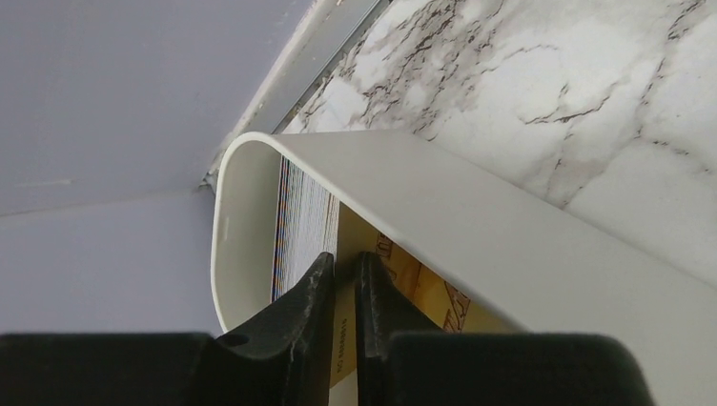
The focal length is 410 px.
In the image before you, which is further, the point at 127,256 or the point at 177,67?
the point at 127,256

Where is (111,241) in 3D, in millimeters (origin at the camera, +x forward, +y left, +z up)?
(335, 199, -31)

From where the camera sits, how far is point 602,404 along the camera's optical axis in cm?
3.0

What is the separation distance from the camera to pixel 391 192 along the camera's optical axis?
0.126 m

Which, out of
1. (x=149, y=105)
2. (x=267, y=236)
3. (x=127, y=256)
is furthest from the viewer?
(x=127, y=256)

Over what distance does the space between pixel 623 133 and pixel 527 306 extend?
7.8 centimetres

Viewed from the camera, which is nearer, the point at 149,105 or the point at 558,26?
the point at 558,26

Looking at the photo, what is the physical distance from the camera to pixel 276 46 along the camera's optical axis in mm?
256

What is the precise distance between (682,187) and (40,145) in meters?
0.313

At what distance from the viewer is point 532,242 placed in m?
0.119

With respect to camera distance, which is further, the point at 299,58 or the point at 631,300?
the point at 299,58

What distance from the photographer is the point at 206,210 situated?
0.395 m

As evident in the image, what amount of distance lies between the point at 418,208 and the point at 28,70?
0.196 m

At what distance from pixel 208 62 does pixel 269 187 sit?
11.0cm

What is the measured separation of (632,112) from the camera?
12.8 cm

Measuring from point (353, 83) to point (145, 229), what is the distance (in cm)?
24.4

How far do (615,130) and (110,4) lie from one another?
208mm

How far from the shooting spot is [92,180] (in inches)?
12.07

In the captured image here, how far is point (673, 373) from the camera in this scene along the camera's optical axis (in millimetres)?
82

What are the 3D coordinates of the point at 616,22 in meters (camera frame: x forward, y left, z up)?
(0.128, -0.081, 0.057)

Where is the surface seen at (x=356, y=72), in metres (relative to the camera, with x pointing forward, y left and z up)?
(0.209, 0.001, 0.065)

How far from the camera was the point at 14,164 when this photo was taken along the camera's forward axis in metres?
0.251

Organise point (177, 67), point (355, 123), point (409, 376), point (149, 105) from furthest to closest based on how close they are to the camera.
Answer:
point (149, 105), point (177, 67), point (355, 123), point (409, 376)
